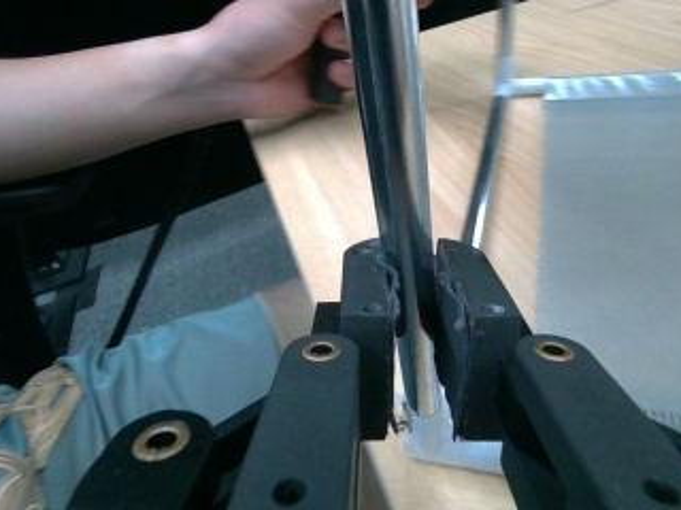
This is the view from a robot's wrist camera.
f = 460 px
How far away from the viewer does point column 507, row 366 sit in cm? Format: JSON
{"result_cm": 7.1}
How far away from the viewer does point column 367, row 200 sit in cm? Format: JSON
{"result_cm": 25.4}
How far away from the viewer does point column 54, row 411 sit in cm? Format: JSON
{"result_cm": 30.8}
How far away from the viewer does point column 377, row 302 sit in cm? Format: JSON
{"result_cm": 7.9}
